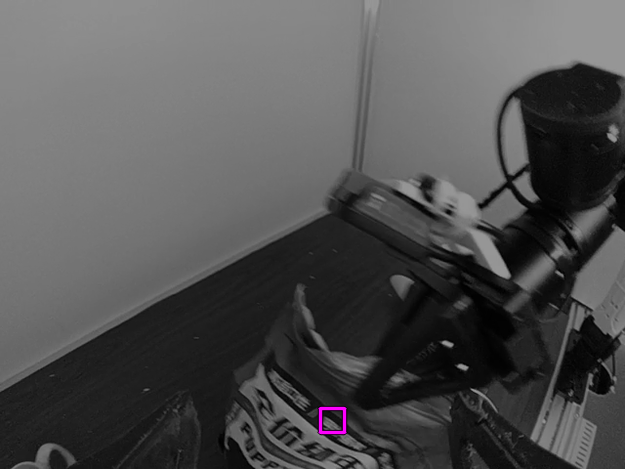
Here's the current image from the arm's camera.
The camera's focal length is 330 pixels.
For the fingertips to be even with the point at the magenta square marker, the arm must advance 67 millimeters.
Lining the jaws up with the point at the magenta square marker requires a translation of 6 millimeters right and 98 millimeters down.
